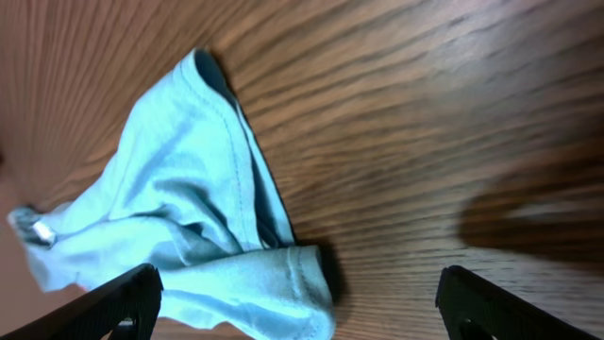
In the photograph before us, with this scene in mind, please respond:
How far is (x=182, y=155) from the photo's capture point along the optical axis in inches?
6.62

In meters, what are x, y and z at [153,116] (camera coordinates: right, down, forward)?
(-0.076, -0.027, 0.158)

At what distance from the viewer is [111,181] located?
0.230 m

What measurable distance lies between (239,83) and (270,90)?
0.058 feet

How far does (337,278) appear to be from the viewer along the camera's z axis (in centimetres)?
14.7

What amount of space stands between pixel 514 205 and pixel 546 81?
36 mm

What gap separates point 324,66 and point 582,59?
0.070 m

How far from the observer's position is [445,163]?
9.8cm

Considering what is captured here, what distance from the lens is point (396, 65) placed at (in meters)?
0.095

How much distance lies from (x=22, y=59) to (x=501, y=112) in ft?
1.257

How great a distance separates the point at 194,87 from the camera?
0.137m

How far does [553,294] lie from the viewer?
9.3 cm

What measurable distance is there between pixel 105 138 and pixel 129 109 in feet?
0.198

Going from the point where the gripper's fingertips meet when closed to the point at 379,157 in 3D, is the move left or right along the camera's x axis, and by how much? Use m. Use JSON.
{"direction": "right", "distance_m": 0.029}

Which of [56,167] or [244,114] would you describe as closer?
[244,114]

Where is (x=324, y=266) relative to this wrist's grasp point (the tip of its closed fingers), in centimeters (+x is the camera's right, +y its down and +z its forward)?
(1.2, 1.3, 5.5)

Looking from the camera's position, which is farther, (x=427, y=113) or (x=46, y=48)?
(x=46, y=48)

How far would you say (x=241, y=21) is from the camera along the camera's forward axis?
123 mm

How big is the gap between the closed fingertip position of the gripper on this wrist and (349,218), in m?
0.043

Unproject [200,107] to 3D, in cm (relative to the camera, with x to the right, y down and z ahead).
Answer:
(-4.6, -2.9, 14.3)

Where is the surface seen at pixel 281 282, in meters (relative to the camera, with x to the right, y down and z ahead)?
(-0.008, 0.053, 0.142)

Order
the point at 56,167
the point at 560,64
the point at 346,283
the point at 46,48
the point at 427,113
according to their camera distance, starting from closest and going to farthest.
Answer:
the point at 560,64, the point at 427,113, the point at 346,283, the point at 46,48, the point at 56,167

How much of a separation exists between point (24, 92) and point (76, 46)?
0.167 metres

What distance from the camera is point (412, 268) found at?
0.392 ft

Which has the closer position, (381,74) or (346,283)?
(381,74)

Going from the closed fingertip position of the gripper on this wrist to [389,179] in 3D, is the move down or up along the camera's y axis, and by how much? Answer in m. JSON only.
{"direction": "up", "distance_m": 0.031}

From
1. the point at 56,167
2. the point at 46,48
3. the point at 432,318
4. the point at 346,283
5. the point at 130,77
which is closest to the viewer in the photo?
the point at 432,318
